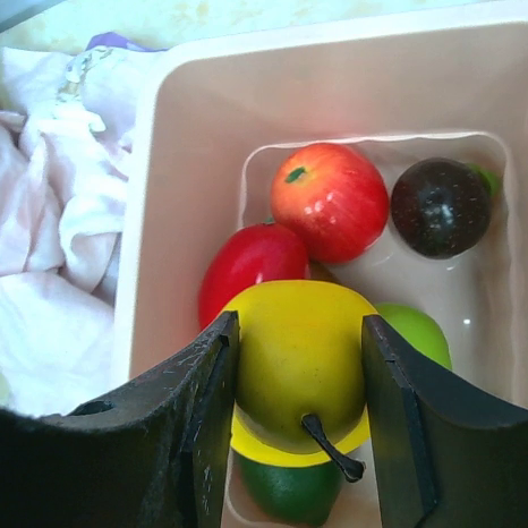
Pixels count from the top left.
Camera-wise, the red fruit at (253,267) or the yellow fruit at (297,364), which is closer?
The yellow fruit is in front.
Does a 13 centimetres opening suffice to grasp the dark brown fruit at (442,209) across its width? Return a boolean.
true
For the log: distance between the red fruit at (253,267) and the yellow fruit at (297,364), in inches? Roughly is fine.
That's roughly 5 inches.
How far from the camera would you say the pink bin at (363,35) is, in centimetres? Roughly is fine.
It's about 21 centimetres away.
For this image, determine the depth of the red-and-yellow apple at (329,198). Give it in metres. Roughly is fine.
Approximately 0.27 metres.
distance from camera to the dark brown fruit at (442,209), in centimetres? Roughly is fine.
The camera is 26 centimetres from the dark brown fruit at (442,209).
